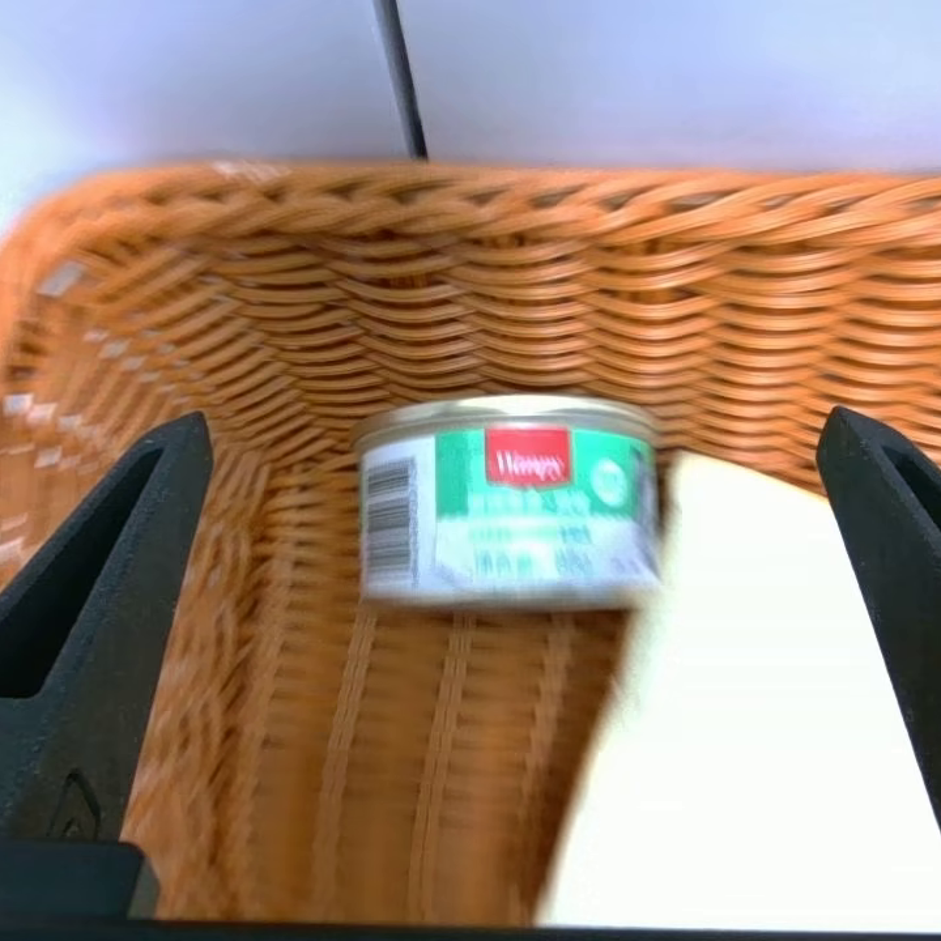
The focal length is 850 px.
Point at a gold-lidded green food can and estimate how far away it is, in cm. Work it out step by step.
Pixel: (510, 478)
Endpoints: (360, 505), (656, 501)
Span in the image = sqrt((656 - 360)**2 + (505 - 501)**2) = 296 px
Real span ~ 7.0 cm
Depth = focal length * real span / span in the image = 850 * 7.0 / 296 = 20.1 cm
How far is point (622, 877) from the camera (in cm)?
18.9
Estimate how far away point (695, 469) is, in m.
0.21
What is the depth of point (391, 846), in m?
0.20
